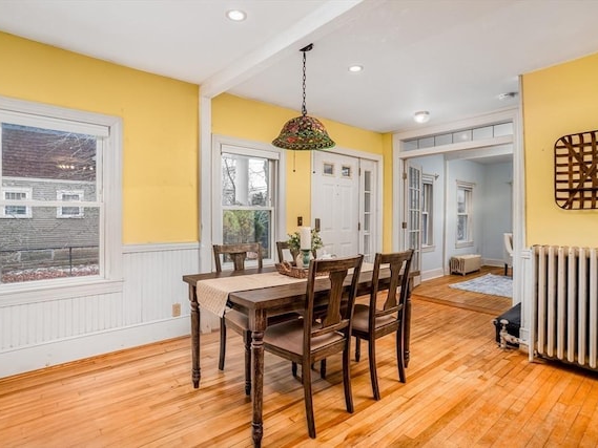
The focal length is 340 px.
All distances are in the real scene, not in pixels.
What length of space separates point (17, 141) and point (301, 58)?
7.65 ft

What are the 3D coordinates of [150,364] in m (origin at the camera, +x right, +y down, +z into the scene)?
(-1.20, 1.14, 2.80)

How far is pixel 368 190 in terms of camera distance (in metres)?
5.40

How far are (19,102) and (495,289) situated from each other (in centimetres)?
644

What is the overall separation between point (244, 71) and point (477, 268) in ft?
21.0

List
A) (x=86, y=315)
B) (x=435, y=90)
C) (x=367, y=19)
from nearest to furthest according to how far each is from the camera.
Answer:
1. (x=367, y=19)
2. (x=86, y=315)
3. (x=435, y=90)

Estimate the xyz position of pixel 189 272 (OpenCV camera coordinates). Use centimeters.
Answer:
(-112, 49, 352)

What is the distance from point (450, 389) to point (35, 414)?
2.66 m

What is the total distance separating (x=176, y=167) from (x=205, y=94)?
79cm

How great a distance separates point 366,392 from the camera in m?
2.32

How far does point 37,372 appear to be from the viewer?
265 cm

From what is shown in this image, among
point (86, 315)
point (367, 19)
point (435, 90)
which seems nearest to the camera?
point (367, 19)

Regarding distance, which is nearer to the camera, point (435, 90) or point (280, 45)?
point (280, 45)

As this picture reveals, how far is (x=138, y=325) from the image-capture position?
3201 millimetres

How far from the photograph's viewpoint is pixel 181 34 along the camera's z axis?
8.34 ft

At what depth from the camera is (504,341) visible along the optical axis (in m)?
3.12

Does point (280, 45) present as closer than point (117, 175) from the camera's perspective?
Yes

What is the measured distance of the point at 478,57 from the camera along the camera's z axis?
283 cm

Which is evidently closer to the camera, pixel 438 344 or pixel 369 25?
pixel 369 25

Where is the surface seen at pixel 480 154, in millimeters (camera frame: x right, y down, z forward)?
(3556, -1357, 6608)

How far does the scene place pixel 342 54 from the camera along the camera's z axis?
2.80m

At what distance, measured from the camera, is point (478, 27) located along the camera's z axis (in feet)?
7.84

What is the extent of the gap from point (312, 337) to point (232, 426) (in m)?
0.70
